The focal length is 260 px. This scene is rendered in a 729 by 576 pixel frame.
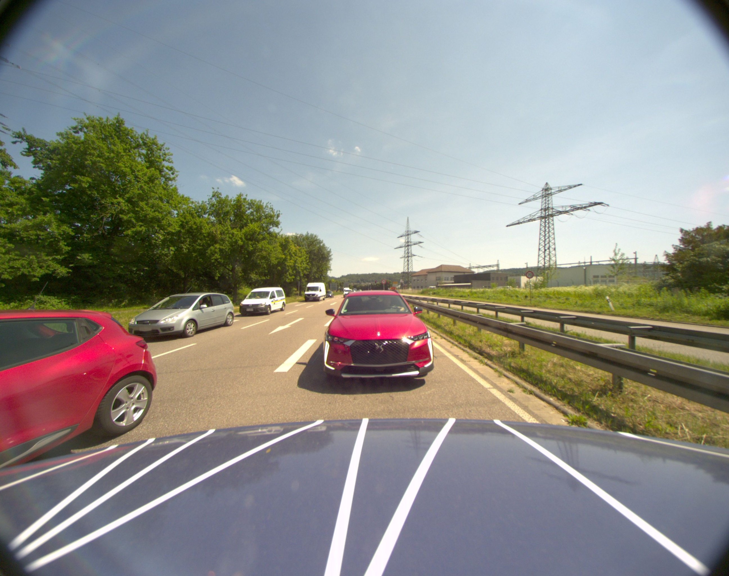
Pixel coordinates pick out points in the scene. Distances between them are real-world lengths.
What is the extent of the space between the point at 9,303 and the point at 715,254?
44.8 m

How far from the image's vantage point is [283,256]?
105 feet

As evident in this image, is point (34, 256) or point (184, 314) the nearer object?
point (184, 314)

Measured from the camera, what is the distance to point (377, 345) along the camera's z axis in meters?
3.80

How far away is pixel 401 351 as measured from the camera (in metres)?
3.74

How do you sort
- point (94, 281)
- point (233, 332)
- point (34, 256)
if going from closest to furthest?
point (233, 332), point (34, 256), point (94, 281)

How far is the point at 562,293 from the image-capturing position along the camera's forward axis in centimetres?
2678

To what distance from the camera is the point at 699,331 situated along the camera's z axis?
10.7 meters

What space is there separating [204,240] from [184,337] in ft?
47.4

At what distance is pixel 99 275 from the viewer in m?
18.4

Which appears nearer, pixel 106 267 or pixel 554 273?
pixel 106 267

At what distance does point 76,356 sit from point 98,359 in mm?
185

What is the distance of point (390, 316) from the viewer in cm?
603

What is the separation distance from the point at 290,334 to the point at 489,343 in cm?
676

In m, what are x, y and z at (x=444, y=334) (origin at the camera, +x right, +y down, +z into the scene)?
(2.55, 1.42, 8.29)

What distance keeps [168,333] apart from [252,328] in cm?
341

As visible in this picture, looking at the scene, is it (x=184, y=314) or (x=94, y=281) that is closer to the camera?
(x=184, y=314)

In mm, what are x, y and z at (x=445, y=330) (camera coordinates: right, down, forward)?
(2749, 1388, 8905)

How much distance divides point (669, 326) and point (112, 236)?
35124 millimetres

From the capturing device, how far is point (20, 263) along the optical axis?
14.3 meters

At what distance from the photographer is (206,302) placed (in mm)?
10676

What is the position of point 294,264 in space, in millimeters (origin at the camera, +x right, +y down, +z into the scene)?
(-9968, -3708, 35800)

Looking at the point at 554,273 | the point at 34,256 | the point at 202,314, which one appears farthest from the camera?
the point at 554,273
